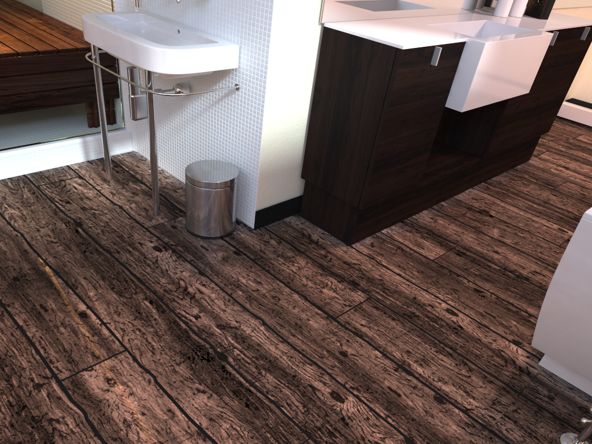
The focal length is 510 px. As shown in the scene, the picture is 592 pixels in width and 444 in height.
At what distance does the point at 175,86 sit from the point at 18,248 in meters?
0.91

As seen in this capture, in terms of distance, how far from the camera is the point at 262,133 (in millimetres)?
2002

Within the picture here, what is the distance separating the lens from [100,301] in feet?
5.84

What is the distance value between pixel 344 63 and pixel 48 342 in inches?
55.2

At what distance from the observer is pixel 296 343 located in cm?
172

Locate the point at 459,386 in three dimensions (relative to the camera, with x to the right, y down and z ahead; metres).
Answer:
(0.53, 0.46, 1.64)

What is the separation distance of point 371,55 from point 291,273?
864mm

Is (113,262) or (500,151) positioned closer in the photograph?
(113,262)

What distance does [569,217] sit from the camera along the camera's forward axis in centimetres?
272

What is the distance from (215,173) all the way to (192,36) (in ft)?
1.77

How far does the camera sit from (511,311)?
6.52 feet

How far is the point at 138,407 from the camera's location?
145 cm

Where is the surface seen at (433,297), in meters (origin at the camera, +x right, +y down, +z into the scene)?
(0.54, 0.22, 2.01)

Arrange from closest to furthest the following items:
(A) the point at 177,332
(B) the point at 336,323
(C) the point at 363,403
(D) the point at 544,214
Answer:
(C) the point at 363,403 → (A) the point at 177,332 → (B) the point at 336,323 → (D) the point at 544,214

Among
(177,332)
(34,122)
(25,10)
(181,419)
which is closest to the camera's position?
(181,419)

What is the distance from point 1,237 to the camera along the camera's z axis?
2025mm

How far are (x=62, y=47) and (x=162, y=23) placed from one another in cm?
54

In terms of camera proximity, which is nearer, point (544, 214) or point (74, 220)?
point (74, 220)

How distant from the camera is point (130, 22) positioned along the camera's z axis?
2.19 m

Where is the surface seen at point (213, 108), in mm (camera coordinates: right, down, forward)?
(-352, -569, 2172)

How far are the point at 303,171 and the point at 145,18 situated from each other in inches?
37.0

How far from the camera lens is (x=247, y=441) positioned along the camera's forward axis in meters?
1.40

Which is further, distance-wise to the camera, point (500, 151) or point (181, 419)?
point (500, 151)
